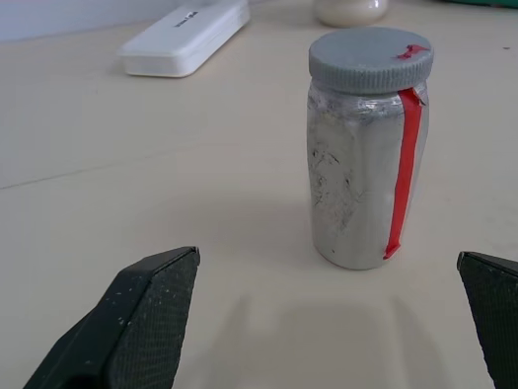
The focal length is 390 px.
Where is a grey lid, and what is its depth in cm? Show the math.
Pixel: (372, 59)
Edges: (309, 61), (432, 61)
Apparent size = 432 − 309 = 123 px
Physical size ≈ 4.6 cm
Depth = focal length × physical size / apparent size = 390 × 4.6 / 123 = 14.6 cm
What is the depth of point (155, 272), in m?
0.08
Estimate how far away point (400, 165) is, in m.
0.17
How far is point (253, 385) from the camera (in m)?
0.17
